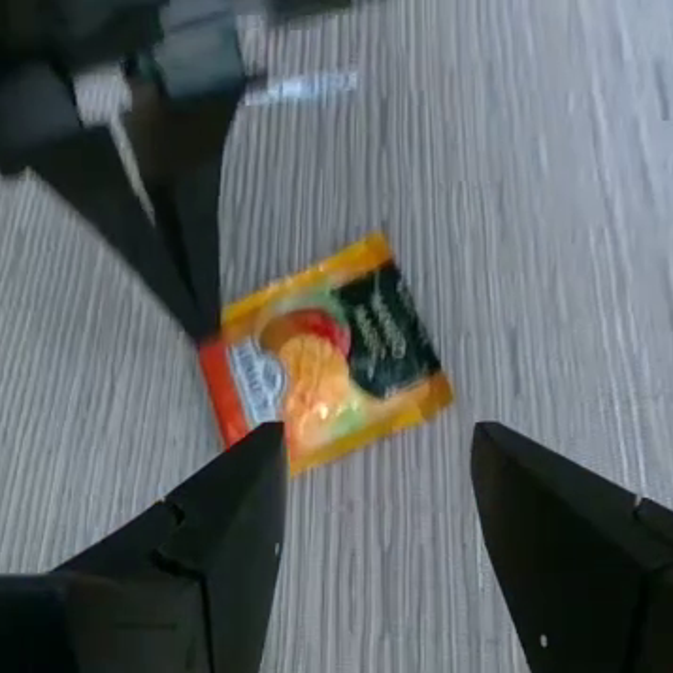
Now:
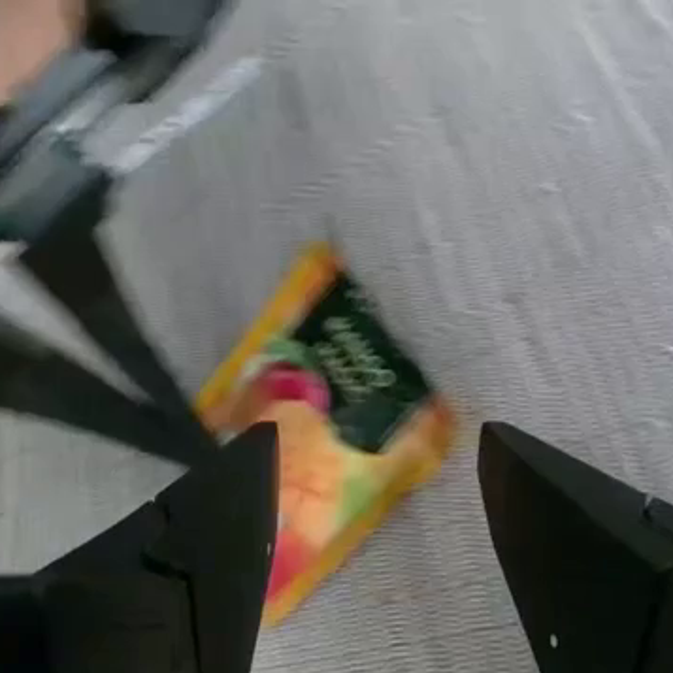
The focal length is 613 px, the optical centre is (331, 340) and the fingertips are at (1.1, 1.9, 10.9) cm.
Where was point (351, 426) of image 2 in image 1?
[363, 372]
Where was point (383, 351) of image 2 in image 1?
[406, 330]
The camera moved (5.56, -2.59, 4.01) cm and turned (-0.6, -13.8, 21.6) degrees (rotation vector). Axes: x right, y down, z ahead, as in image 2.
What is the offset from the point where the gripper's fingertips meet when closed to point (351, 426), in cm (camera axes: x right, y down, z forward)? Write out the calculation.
Same point in image 1: (363, 372)
Lens distortion: small
Corrected for the turn = (363, 372) rotated by (0.6, 13.8, -21.6) degrees = (521, 324)
Shift in x = 521 - 351 = 170 px
Pixels from centre = 521 - 331 = 190 px
Depth = (focal length · move right - pixels from centre · move ahead) / shift = (613 · 5.56 - 190 · 4.01) / 170 = (3408.28 - 761.9) / 170 = 2646.38 / 170 = 15.6 cm
Right of the camera = (x - centre x) · depth / focal length = (351 - 331) · 15.6 / 613 = 0.5 cm
Down from the camera = (y - centre y) · depth / focal length = (426 - 340) · 15.6 / 613 = 2.2 cm
Offset = (right, down, depth) - fingertips = (0.5, 2.2, 15.6) - (1.1, 1.9, 10.9) = (-0.6, 0.3, 4.7) cm
Is that point where the fingertips would close? no
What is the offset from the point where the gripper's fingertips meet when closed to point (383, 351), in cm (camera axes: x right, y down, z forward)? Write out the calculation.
Same point in image 1: (406, 330)
Lens distortion: small
Corrected for the turn = (406, 330) rotated by (0.6, 13.8, -21.6) degrees = (549, 266)
Shift in x = 549 - 383 = 166 px
Pixels from centre = 549 - 331 = 218 px
Depth = (focal length · move right - pixels from centre · move ahead) / shift = (613 · 5.56 - 218 · 4.01) / 166 = (3408.28 - 874.18) / 166 = 2534.1 / 166 = 15.3 cm
Right of the camera = (x - centre x) · depth / focal length = (383 - 331) · 15.3 / 613 = 1.3 cm
Down from the camera = (y - centre y) · depth / focal length = (351 - 340) · 15.3 / 613 = 0.3 cm
Offset = (right, down, depth) - fingertips = (1.3, 0.3, 15.3) - (1.1, 1.9, 10.9) = (0.2, -1.6, 4.4) cm
Is that point where the fingertips would close? no
